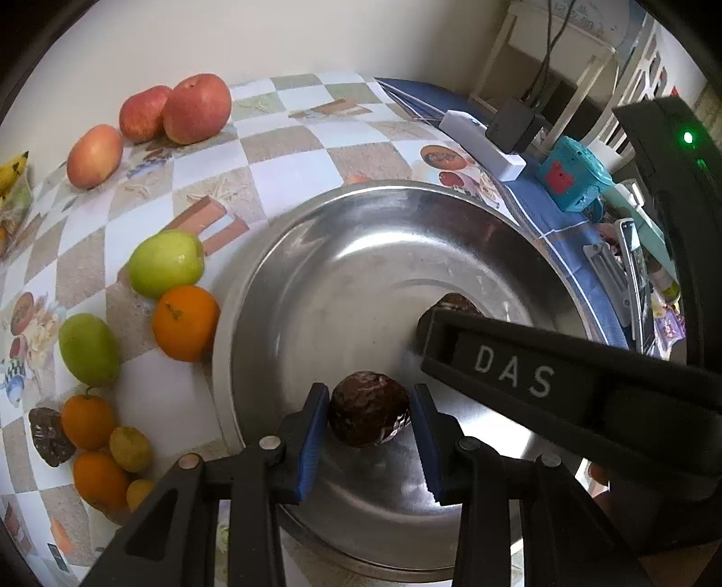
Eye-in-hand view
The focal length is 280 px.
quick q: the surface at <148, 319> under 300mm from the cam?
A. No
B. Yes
B

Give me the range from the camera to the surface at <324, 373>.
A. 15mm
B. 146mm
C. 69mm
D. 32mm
B

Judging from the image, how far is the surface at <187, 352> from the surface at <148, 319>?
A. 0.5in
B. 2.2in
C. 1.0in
B

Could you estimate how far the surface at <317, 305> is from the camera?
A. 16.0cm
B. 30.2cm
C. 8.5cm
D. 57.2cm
A

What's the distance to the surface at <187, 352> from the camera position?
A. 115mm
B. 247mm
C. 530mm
A

